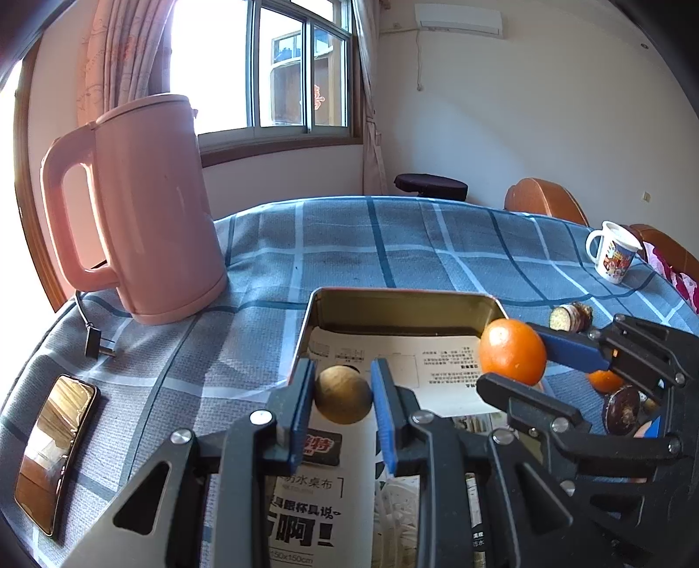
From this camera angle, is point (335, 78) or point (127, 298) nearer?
point (127, 298)

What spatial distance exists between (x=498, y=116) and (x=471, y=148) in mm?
428

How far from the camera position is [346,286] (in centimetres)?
29.3

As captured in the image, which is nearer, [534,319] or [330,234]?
[534,319]

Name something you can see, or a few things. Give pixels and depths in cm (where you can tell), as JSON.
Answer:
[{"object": "phone", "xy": [54, 449]}, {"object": "window", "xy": [301, 66]}, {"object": "blue checked cloth", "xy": [341, 244], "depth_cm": 33.7}, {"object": "small brown fruit", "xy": [344, 394], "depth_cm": 10.4}, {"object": "printed mug", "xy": [614, 251]}, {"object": "pink kettle", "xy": [148, 210], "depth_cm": 19.3}]

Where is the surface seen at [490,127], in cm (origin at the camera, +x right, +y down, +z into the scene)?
(131.1, -150.8, 171.4)

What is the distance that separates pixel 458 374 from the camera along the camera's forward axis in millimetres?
186

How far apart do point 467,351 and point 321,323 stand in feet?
0.41

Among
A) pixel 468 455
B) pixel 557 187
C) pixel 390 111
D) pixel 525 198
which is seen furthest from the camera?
pixel 390 111

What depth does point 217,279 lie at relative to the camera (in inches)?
10.98

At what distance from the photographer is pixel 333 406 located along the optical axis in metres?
0.10

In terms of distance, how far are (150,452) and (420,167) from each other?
2649 mm

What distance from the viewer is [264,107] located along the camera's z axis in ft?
3.87

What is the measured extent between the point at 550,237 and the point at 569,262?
61 millimetres

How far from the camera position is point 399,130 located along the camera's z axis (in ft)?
6.94

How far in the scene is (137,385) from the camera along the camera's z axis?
165 mm

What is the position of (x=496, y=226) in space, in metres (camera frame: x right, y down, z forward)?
(0.253, -0.118, 0.372)

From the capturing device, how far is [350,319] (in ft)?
0.72
